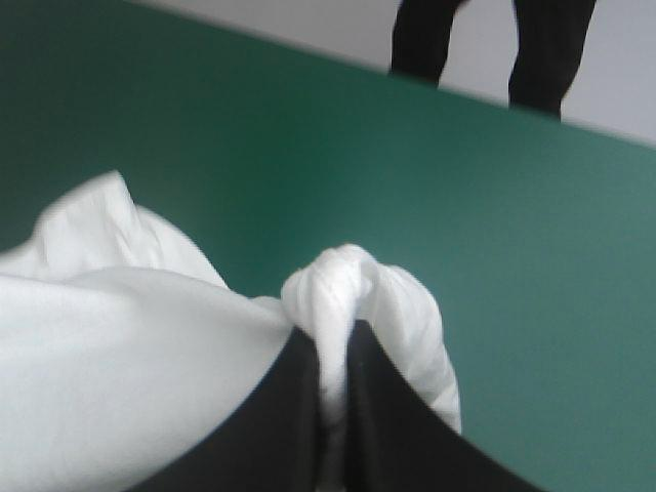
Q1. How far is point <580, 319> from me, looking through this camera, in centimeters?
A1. roughly 48.9 cm

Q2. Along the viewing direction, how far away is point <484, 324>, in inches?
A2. roughly 19.3 in

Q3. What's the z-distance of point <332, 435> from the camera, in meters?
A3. roughly 0.095 m

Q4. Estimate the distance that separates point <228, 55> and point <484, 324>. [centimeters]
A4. roughly 46.1 cm

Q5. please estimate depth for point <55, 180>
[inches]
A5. roughly 23.0 in

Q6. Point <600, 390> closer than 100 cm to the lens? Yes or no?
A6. yes

